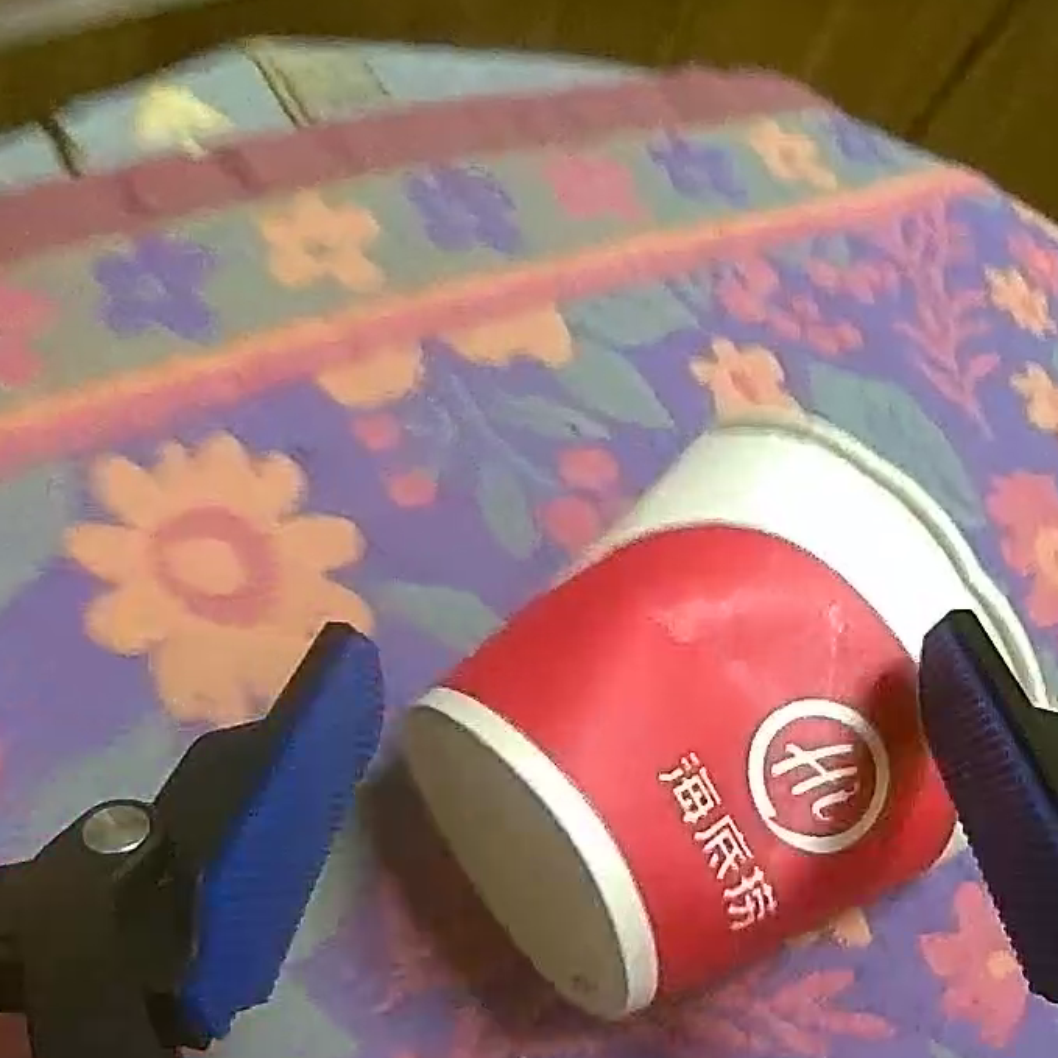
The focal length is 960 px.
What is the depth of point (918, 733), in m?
0.120
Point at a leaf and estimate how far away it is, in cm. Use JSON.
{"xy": [867, 405], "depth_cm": 23.1}
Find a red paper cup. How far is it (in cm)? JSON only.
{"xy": [684, 764], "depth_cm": 10.5}
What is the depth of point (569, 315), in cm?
21.5
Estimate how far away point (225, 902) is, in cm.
6.7
